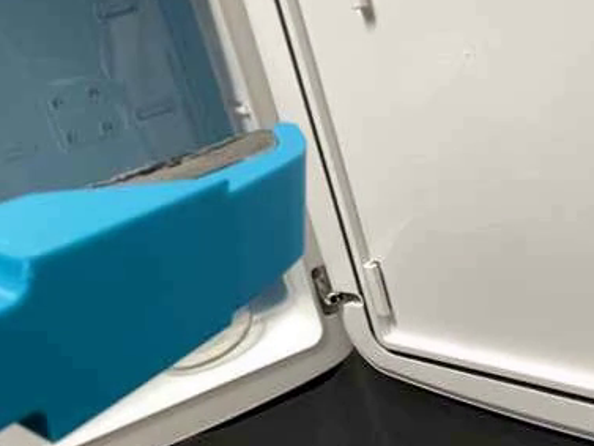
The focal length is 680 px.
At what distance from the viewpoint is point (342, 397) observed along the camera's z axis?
17.02 inches

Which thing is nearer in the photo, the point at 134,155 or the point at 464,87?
the point at 464,87

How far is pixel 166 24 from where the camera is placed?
591 millimetres

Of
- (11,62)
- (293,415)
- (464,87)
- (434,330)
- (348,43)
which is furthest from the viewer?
(11,62)

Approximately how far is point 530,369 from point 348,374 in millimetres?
143

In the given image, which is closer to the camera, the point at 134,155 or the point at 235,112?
the point at 235,112

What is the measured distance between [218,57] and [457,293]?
0.718ft

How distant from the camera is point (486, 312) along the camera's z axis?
352mm

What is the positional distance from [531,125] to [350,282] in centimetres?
16.8

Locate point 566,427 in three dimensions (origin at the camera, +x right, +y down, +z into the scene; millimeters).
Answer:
(134, 102, 337)

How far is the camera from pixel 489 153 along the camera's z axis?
0.309m

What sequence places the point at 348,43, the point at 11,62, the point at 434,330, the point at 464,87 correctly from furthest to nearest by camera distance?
the point at 11,62
the point at 434,330
the point at 348,43
the point at 464,87

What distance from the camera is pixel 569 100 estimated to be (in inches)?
10.64

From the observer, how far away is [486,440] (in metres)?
0.357

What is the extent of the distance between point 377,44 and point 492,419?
208 mm

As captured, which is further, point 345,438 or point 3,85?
point 3,85

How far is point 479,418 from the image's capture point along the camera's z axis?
374 millimetres

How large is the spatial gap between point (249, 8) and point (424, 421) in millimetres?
253

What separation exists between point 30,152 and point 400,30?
379 millimetres

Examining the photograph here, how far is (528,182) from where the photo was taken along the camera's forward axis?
300 millimetres

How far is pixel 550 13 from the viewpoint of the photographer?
26.2 cm

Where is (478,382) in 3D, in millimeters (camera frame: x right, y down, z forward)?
(98, 87, 369)

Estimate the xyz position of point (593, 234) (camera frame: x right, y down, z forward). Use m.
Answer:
(0.125, 0.005, 0.286)
